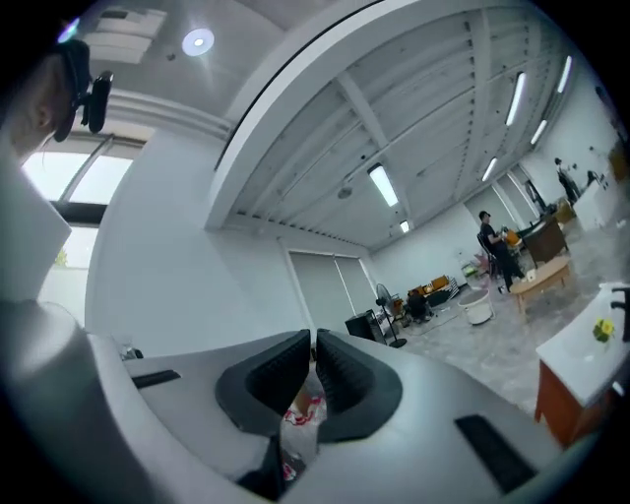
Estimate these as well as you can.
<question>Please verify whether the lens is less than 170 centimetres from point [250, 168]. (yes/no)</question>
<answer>Yes.</answer>
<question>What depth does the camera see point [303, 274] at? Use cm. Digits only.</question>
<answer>268</answer>
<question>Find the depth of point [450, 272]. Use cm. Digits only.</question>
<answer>371</answer>
